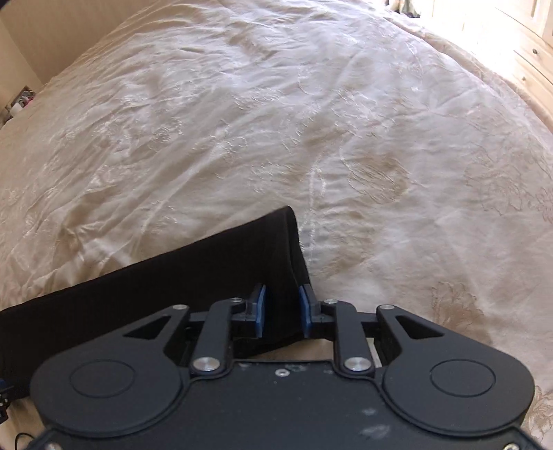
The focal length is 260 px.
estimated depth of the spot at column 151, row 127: 313 millimetres.
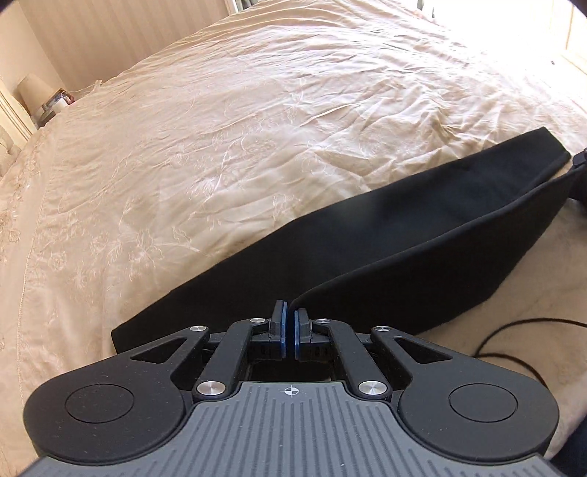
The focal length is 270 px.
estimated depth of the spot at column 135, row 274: 395 millimetres.
